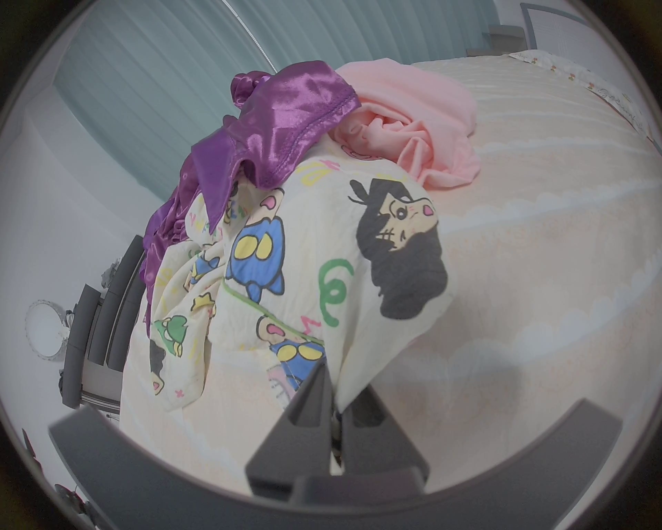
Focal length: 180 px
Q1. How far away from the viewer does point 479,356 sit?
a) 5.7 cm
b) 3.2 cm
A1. a)

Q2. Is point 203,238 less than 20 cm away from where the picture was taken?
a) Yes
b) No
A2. a)

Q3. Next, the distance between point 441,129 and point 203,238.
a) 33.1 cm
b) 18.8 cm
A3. b)

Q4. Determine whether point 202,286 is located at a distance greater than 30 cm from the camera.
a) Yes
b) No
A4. b)

